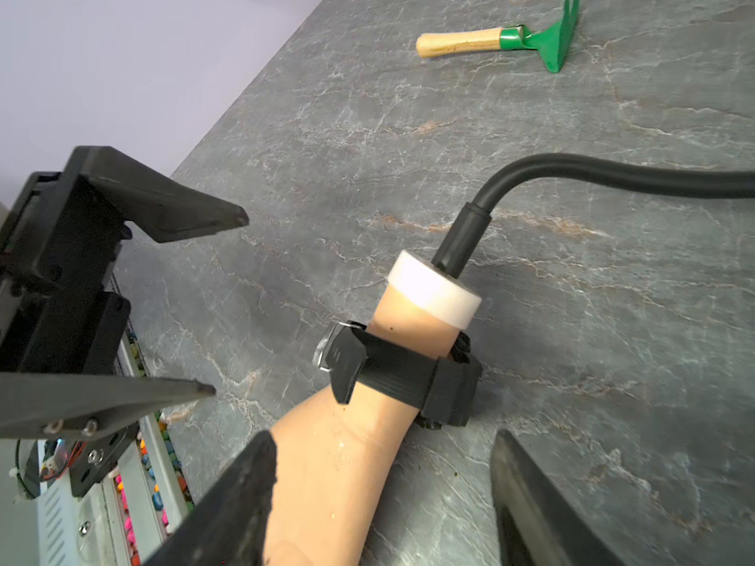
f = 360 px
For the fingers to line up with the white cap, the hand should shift 2cm right.
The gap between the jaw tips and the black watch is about 8cm.
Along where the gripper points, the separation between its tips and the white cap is 9cm.
